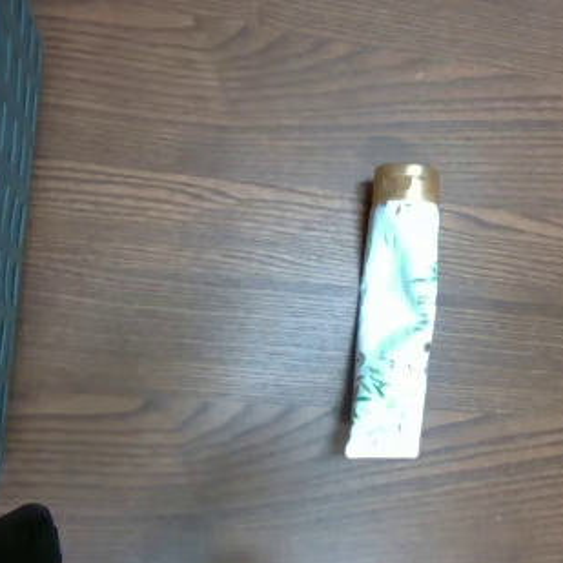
Prompt: Any idea how wide the white tube is?
Response: Probably around 5.8 centimetres.

Prompt: What would the white tube measure tip to tip?
Response: Around 20.8 centimetres long.

